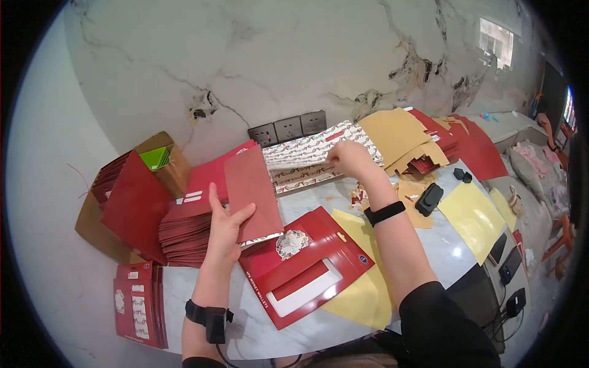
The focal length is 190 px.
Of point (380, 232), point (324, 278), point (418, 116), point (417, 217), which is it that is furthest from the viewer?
point (418, 116)

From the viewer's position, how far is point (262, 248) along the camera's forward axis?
1.271ft

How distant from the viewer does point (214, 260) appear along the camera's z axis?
10.68 inches

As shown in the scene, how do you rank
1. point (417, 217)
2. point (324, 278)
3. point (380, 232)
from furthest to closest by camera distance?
point (417, 217) → point (324, 278) → point (380, 232)

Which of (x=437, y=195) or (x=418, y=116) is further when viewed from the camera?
(x=418, y=116)

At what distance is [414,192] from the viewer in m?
0.430

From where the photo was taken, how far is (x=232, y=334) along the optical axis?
0.916 ft

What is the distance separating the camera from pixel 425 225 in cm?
36.5

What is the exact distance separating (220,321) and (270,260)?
0.179 meters

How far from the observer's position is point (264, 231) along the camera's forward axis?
0.326 m

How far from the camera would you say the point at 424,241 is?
0.341 m

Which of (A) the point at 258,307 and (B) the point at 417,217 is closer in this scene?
(A) the point at 258,307

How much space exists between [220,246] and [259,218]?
9.1 cm

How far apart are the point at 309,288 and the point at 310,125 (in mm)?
483

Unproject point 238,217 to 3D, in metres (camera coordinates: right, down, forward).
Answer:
(-0.097, 0.064, 0.315)

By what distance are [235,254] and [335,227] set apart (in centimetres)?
22.4

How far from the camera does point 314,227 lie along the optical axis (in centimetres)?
40.8

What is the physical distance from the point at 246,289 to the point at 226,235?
150 millimetres

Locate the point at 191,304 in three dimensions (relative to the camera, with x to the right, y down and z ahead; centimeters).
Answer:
(-17.4, 21.0, 23.6)

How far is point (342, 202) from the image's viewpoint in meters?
0.459

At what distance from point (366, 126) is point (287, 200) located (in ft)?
1.199

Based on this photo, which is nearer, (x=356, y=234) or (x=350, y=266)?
(x=350, y=266)

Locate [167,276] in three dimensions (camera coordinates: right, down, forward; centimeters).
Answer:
(-32.6, 24.8, 36.3)
